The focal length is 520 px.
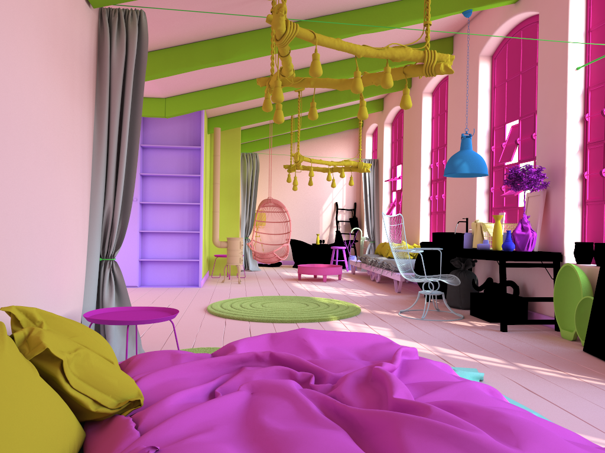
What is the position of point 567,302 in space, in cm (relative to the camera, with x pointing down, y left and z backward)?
(69, -262, -517)

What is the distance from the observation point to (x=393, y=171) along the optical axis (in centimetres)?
1226

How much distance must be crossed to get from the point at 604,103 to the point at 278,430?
16.6 feet

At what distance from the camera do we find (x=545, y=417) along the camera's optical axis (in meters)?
2.90

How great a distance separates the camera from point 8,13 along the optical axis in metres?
2.56

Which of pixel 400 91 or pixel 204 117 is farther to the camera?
pixel 400 91

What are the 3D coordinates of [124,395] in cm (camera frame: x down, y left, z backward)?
(60, 65, -191)

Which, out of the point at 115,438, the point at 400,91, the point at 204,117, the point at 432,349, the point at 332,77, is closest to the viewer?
the point at 115,438

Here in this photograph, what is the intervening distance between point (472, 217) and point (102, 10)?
5.51 metres

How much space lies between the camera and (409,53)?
165 inches

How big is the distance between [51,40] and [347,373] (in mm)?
2606

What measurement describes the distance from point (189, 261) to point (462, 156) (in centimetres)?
488

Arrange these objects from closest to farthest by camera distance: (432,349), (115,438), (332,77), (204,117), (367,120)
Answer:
(115,438) → (432,349) → (332,77) → (204,117) → (367,120)

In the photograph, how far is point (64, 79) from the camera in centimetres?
338

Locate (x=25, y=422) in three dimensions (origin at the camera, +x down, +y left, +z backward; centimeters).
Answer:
(49, 71, -134)

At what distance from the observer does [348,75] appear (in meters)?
8.16

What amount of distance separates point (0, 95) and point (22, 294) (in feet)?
3.36

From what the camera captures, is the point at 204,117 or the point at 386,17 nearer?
the point at 386,17

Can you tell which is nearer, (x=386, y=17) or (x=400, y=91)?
(x=386, y=17)

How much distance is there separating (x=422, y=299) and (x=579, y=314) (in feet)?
9.80

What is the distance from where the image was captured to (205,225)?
9.67 meters

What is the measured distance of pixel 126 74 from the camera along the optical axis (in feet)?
13.6

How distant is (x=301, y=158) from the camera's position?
9351 millimetres
